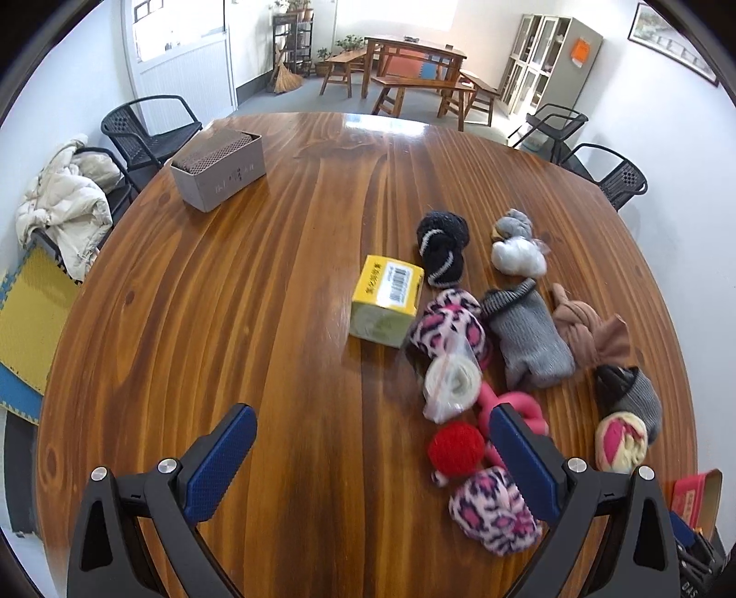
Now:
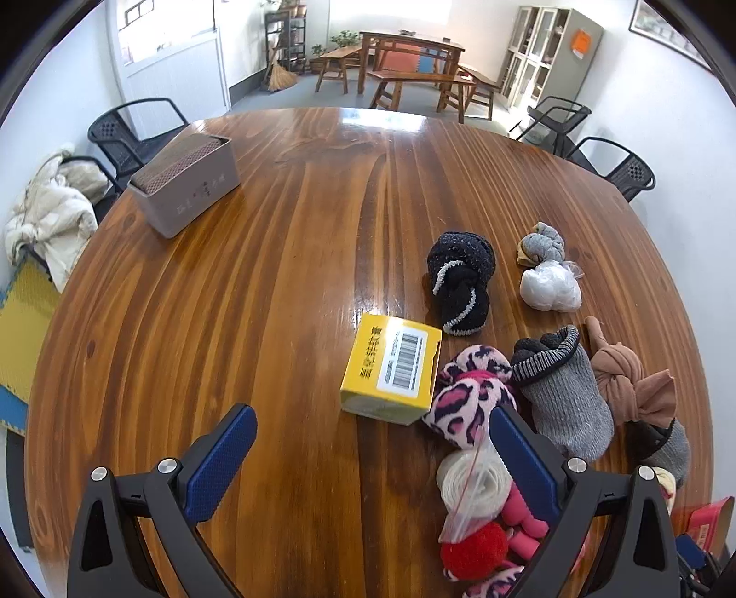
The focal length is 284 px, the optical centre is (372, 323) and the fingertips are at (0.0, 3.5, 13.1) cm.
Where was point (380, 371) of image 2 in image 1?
[379, 289]
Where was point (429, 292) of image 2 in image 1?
[417, 255]
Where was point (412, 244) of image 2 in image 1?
[405, 222]
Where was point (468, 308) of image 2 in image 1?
[447, 265]
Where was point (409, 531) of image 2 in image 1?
[402, 435]
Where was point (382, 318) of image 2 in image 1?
[381, 259]
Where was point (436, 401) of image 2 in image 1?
[421, 323]
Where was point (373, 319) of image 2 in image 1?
[375, 259]
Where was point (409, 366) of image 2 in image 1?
[400, 288]
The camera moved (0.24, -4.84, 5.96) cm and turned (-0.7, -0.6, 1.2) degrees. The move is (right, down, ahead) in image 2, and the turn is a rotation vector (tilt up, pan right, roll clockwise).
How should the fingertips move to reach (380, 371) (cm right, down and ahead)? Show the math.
Match in image 1: (379, 289)
Lens distortion: small
With the camera's turn undone = (379, 289) rotated by (0.7, 0.6, -1.2) degrees = (381, 285)
Parallax in y = 285 − 371 = -86 px
Pixels from centre = 285 − 323 = -38 px
Depth = (focal length × move down − pixels from centre × move ahead) / parallax = (284 × (-4.84) − (-38) × 5.96) / (-86) = (-1374.56 − (-226.48)) / (-86) = -1148.08 / (-86) = 13.3 cm
Right of the camera = (x − centre x) × depth / focal length = (380 − 372) × 13.3 / 284 = 0.4 cm
Down from the camera = (y − centre y) × depth / focal length = (371 − 323) × 13.3 / 284 = 2.2 cm
Offset = (right, down, depth) − fingertips = (0.4, 2.2, 13.3) − (0.0, 3.5, 13.1) = (0.4, -1.3, 0.2) cm
Between the fingers? maybe
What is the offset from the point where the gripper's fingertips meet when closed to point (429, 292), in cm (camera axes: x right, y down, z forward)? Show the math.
Match in image 1: (417, 255)
Lens distortion: small
With the camera's turn undone = (417, 255) rotated by (0.7, 0.6, -1.2) degrees = (419, 250)
Parallax in y = 250 − 292 = -42 px
Pixels from centre = 250 − 323 = -73 px
Depth = (focal length × move down − pixels from centre × move ahead) / parallax = (284 × (-4.84) − (-73) × 5.96) / (-42) = (-1374.56 − (-435.08)) / (-42) = -939.48 / (-42) = 22.4 cm
Right of the camera = (x − centre x) × depth / focal length = (429 − 372) × 22.4 / 284 = 4.5 cm
Down from the camera = (y − centre y) × depth / focal length = (292 − 323) × 22.4 / 284 = -2.4 cm
Offset = (right, down, depth) − fingertips = (4.5, -2.4, 22.4) − (0.0, 3.5, 13.1) = (4.5, -5.9, 9.3) cm
Between the fingers? no
